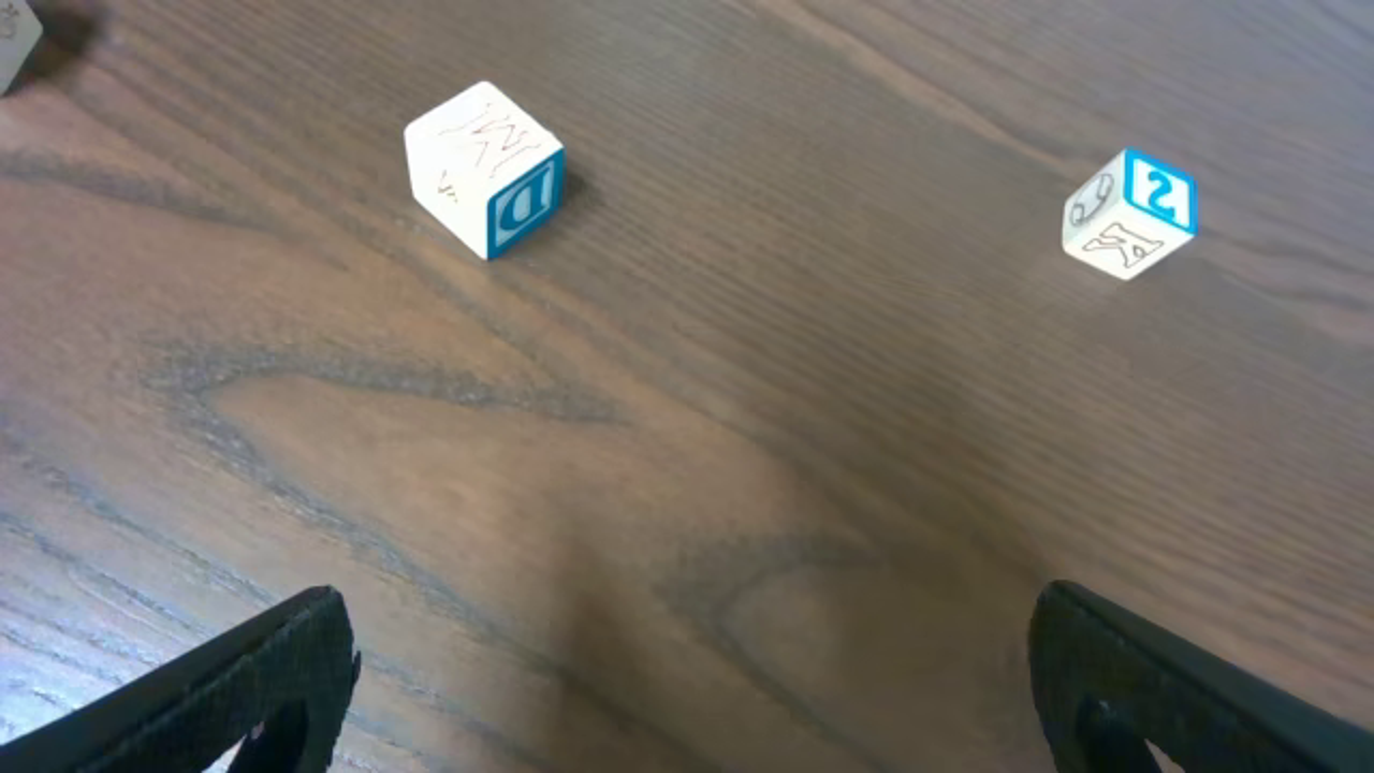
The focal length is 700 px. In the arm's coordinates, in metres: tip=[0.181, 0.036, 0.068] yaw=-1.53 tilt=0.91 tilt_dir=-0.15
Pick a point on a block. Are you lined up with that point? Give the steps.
Block: at (1132, 211)
Going straight down, the gripper lands at: (600, 676)
Error right in the picture ≈ 0.170 m
Error up in the picture ≈ 0.148 m
Picture right, in the arm's axes = (cos(yaw), sin(yaw)) = (cos(-1.53), sin(-1.53)) = (0.041, -0.999)
Picture up, in the arm's axes = (-sin(yaw), cos(yaw)) = (0.999, 0.041)
Move = error right · picture right + error up · picture up = 0.170 · (0.041, -0.999) + 0.148 · (0.999, 0.041) = (0.155, -0.164) m
Target = tip + move = (0.181, 0.036) + (0.155, -0.164) = (0.336, -0.128) m
Distance to move = √(0.155² + (-0.164)²) = 0.226 m
Lined up (within 0.02 m)? 0.226 ≥ 0.02, so no
